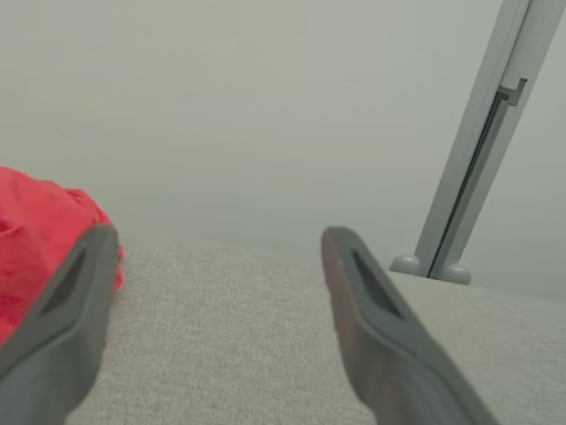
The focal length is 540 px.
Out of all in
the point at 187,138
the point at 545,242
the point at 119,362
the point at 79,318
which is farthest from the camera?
the point at 545,242

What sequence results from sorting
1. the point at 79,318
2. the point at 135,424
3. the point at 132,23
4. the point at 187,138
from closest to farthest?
1. the point at 79,318
2. the point at 135,424
3. the point at 132,23
4. the point at 187,138

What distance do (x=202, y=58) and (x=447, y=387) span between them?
2.073 ft

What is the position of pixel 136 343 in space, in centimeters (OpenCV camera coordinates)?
(-8.6, 7.7, 31.1)

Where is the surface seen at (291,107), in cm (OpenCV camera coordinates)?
(1.0, -13.1, 68.1)

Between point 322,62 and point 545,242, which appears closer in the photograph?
point 322,62

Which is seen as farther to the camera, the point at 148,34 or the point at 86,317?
the point at 148,34

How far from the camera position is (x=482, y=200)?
734 mm

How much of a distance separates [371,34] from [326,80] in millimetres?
73

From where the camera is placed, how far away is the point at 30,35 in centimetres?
64.3

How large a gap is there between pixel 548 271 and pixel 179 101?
0.553 meters

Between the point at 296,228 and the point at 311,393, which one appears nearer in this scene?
the point at 311,393

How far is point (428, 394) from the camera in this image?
71mm

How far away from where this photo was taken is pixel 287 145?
70.1cm

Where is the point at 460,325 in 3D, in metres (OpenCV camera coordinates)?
(0.129, 0.083, 0.405)

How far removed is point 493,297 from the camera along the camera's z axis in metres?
0.472

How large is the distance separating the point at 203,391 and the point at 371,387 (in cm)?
22.4

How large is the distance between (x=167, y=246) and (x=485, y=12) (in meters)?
0.460

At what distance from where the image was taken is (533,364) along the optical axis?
37.4cm

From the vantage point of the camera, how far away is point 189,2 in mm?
628

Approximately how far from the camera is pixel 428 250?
77.1 cm

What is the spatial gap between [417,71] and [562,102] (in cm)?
18.0

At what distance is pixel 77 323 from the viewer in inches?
3.05
